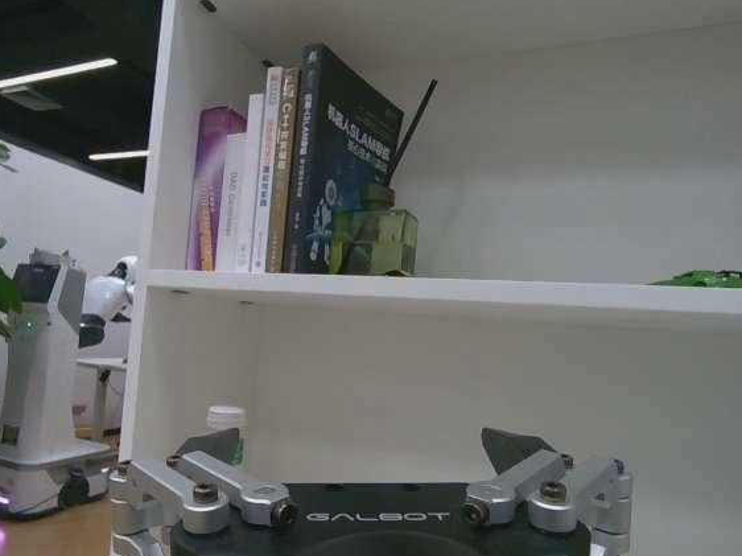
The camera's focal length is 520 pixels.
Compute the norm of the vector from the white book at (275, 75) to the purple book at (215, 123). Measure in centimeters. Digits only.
9.2
